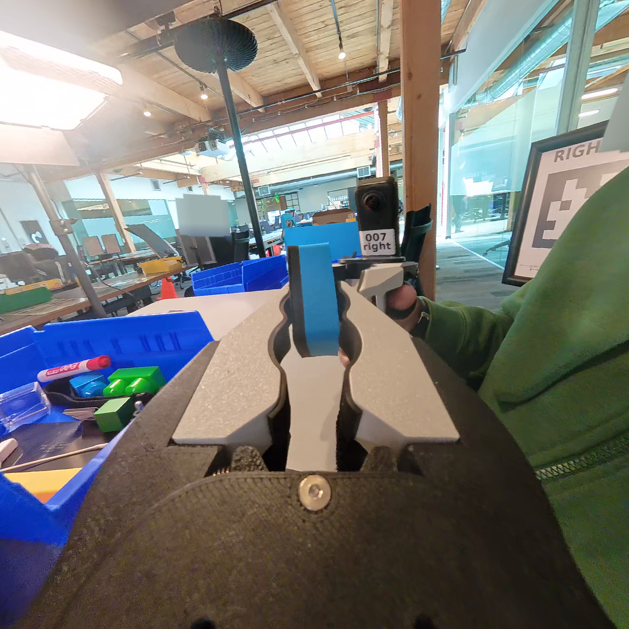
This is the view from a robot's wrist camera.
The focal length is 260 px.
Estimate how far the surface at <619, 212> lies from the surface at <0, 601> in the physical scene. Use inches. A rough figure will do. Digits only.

21

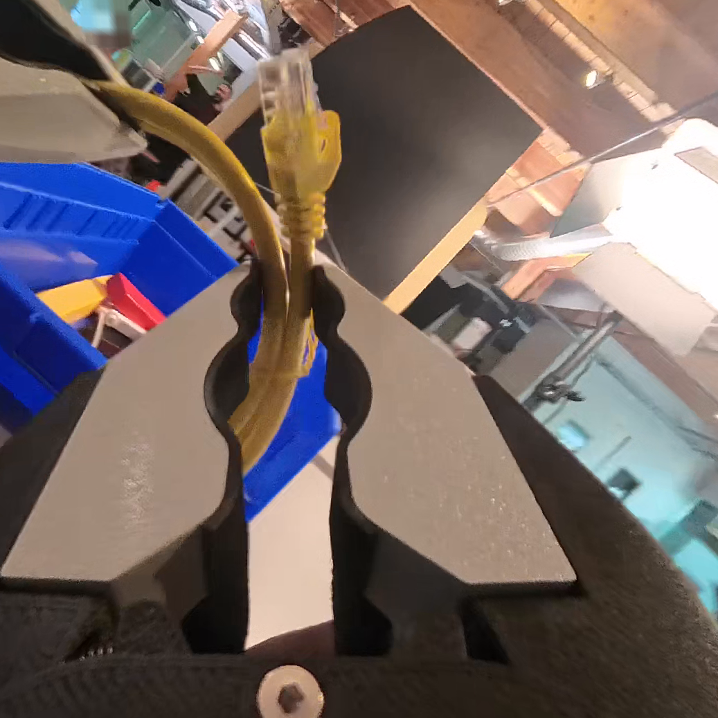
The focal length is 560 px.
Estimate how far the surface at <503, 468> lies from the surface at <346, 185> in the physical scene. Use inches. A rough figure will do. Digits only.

26

